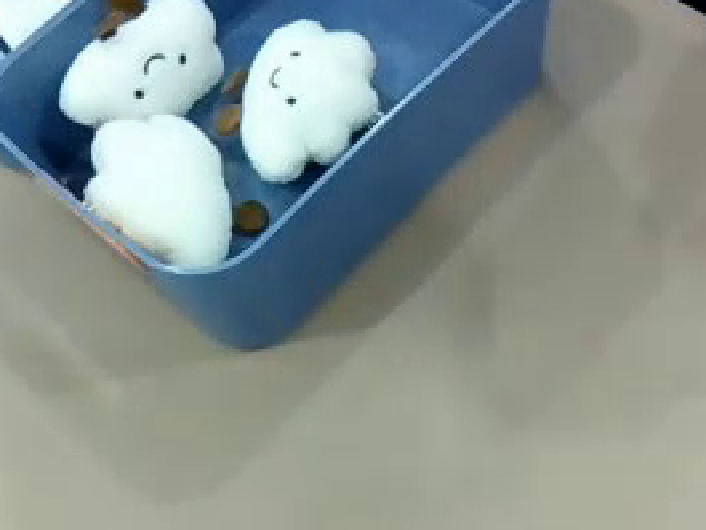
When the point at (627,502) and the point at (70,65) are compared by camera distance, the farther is the point at (70,65).
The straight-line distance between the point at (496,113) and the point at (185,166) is 17 centimetres.
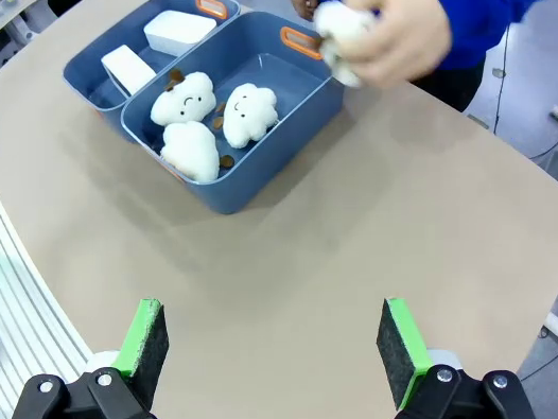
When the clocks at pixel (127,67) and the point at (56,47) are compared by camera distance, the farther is the point at (56,47).
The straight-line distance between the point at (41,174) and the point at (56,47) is 38 centimetres.
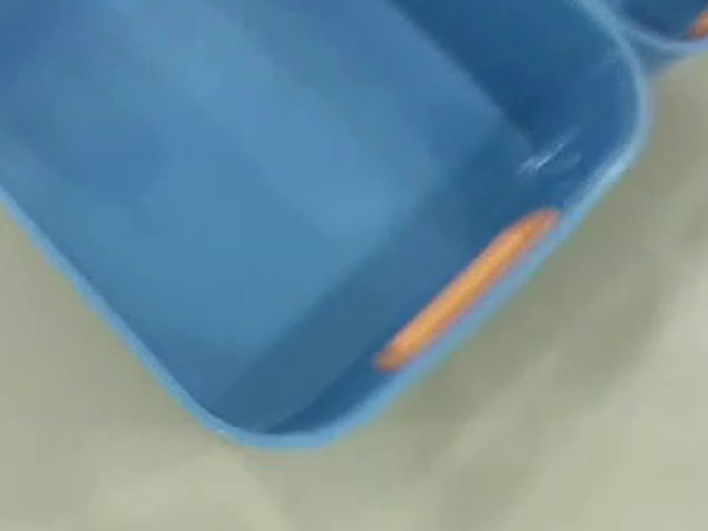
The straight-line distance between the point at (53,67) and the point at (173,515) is 19 centimetres.
